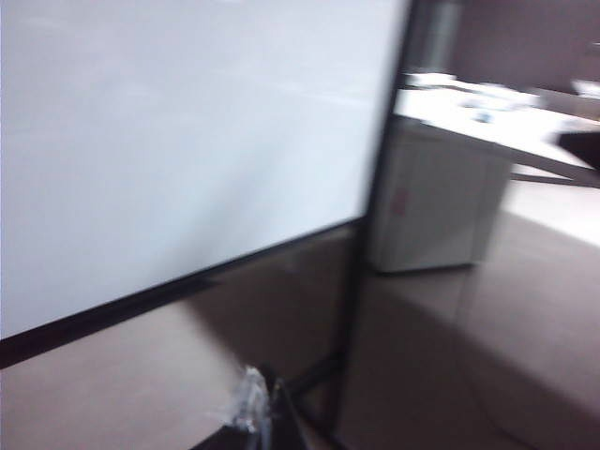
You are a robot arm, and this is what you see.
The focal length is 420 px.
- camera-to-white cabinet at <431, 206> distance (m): 1.7
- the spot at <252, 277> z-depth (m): 1.8
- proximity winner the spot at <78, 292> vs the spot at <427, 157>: spot at <78, 292>
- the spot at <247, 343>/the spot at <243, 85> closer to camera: spot at <243, 85>
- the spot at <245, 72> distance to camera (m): 0.5
